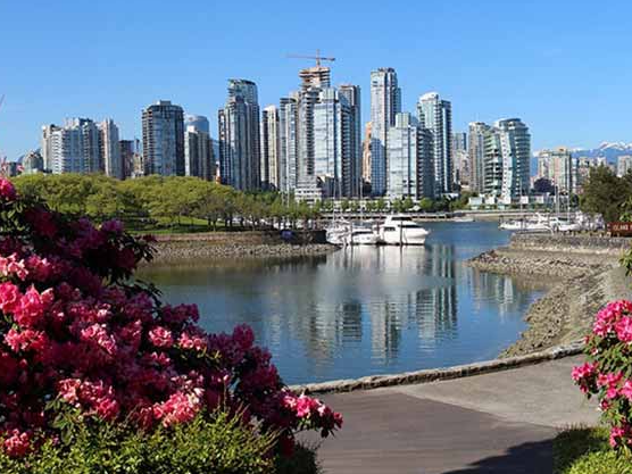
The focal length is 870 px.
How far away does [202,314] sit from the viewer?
40.2 m

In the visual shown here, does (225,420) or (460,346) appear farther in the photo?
(460,346)

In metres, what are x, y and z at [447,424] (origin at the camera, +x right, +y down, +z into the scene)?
(1.74, 2.48, 11.61)

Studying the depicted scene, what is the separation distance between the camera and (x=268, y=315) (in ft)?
131

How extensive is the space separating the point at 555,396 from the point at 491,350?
663 inches

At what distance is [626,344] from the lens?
6149 millimetres

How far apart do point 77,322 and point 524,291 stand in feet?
158

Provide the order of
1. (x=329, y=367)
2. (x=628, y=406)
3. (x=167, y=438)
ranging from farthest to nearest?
(x=329, y=367), (x=628, y=406), (x=167, y=438)

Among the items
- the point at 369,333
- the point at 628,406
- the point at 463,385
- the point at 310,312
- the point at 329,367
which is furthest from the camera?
the point at 310,312

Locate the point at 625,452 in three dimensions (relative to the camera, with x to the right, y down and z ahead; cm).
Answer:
(204, 142, 579)

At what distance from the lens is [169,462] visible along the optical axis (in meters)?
4.70

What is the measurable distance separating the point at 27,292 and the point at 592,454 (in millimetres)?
4007

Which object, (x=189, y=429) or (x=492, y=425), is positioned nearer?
(x=189, y=429)

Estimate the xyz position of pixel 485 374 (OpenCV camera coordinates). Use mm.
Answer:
(2911, 2353, 14970)

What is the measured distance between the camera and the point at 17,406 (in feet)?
17.1

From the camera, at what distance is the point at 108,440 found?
191 inches

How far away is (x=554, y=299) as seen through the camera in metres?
43.2

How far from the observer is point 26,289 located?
220 inches

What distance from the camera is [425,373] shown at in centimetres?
1466

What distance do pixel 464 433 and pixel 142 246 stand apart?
5863 mm

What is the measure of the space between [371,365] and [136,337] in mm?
21482

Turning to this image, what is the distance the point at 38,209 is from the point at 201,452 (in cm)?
249

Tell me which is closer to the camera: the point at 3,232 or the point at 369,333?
the point at 3,232
